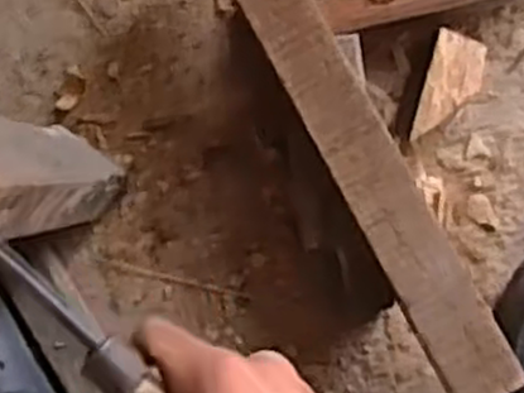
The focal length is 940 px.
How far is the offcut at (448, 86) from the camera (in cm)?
73.8
